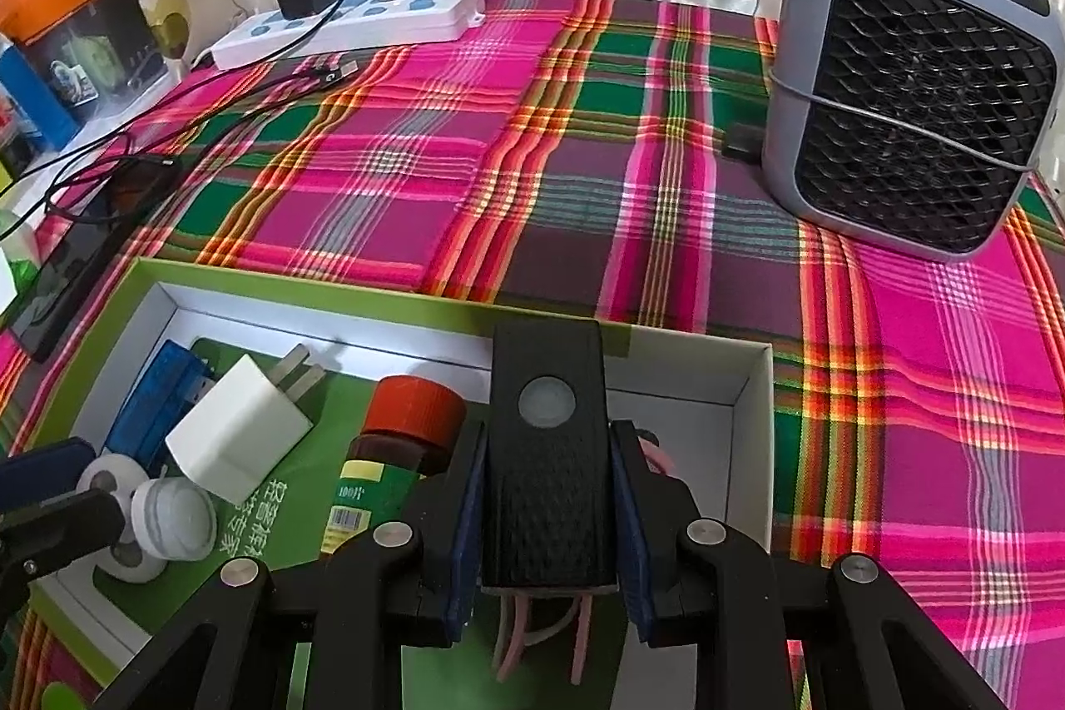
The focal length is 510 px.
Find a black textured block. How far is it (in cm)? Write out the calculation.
Position in the image: (547, 475)
Endpoints: (489, 453), (608, 453)
Size in pixels = 608 - 489 = 119 px
True size ≈ 2.5 cm
Distance from the camera = focal length × true size / size in pixels = 510 × 2.5 / 119 = 10.7 cm
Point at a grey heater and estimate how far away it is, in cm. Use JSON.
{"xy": [922, 58], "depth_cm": 11.8}
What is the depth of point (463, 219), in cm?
21.0
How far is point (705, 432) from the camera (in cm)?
14.4
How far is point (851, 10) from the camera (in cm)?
12.1
